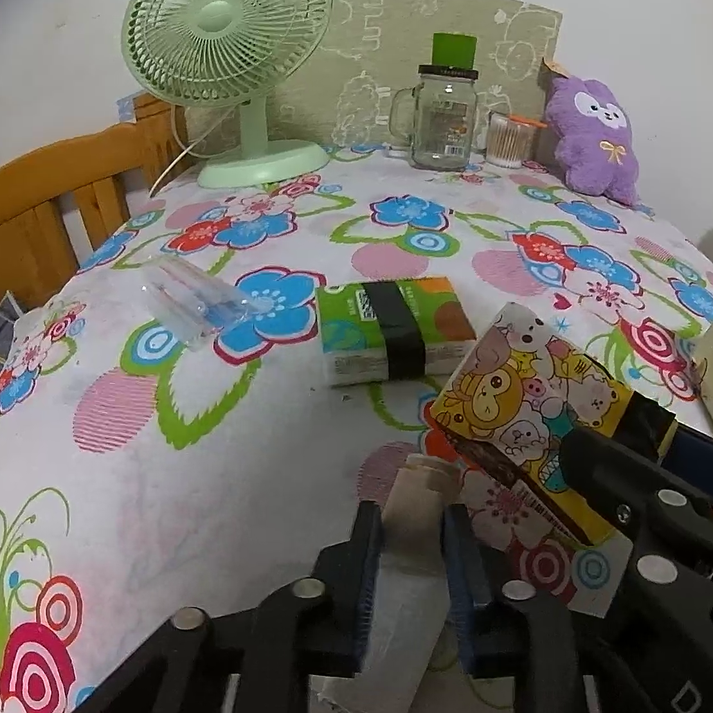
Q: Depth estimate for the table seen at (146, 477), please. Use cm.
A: 14.4 cm
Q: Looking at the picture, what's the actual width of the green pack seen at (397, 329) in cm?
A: 7.0 cm
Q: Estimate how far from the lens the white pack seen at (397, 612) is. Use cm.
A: 11.1 cm
